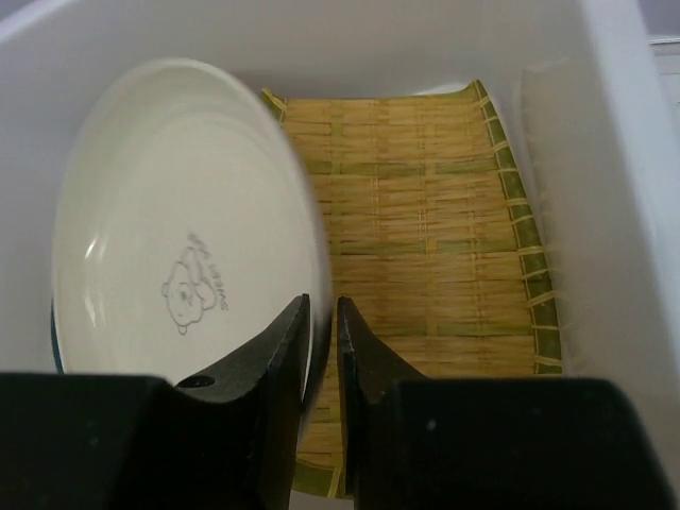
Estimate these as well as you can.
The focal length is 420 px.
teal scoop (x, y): not in the image
lens-to-point (x=164, y=372) distance: 7.8 inches
measured depth of the cream plate @ (x=182, y=244): 7.4 inches
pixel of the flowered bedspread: flowered bedspread not found
